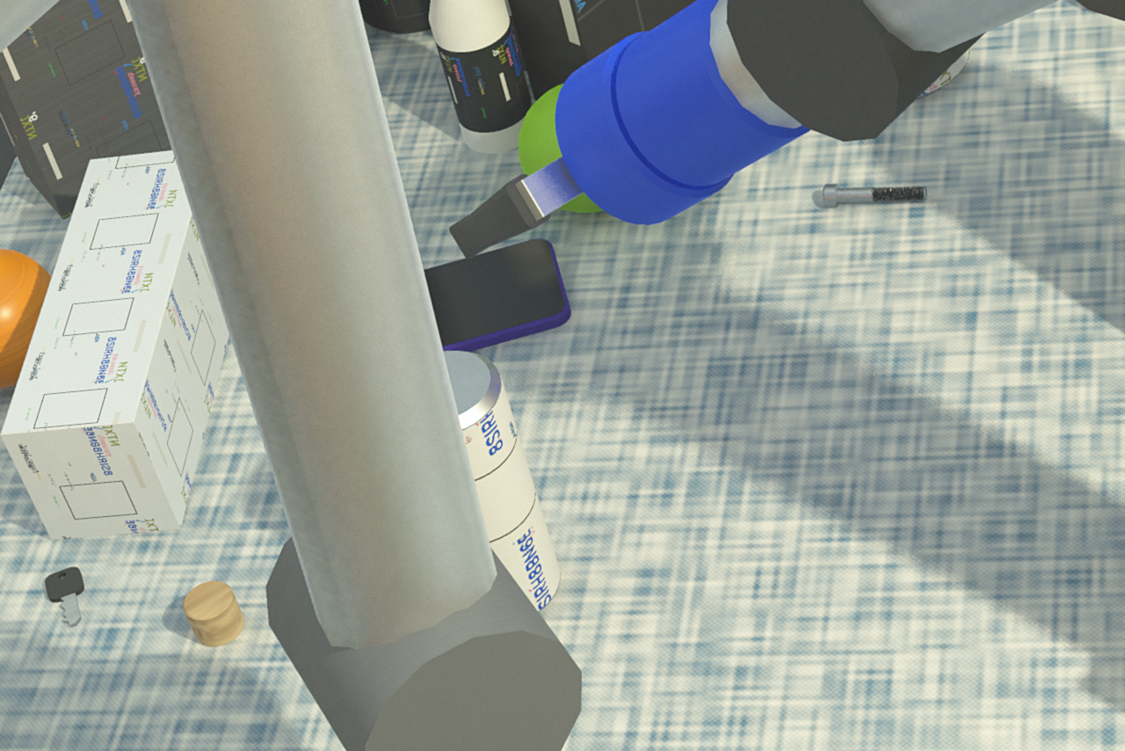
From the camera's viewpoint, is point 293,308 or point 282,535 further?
point 282,535

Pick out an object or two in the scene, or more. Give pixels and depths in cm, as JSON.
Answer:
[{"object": "cylinder", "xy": [214, 613], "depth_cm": 127.3}, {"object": "bolt", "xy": [871, 194], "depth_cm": 141.4}]

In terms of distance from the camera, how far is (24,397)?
1329mm

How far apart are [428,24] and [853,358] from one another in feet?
1.328

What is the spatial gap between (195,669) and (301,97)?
529mm

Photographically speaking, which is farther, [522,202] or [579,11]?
[579,11]

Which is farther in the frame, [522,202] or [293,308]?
[522,202]

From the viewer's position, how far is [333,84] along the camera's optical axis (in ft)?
2.666

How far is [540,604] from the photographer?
1.253m

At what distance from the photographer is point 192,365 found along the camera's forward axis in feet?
4.556

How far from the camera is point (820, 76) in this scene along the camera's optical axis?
109.6cm

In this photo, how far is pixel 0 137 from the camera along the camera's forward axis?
3.095 metres

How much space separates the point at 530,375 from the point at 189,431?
0.175 m

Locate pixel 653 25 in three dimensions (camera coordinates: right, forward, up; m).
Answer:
(0.051, 1.511, 0.195)

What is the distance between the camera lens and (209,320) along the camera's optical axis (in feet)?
4.666

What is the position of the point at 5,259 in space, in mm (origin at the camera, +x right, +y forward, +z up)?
(-294, 1431, 61)

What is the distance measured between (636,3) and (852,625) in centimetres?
43.2

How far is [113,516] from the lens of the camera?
4.420ft
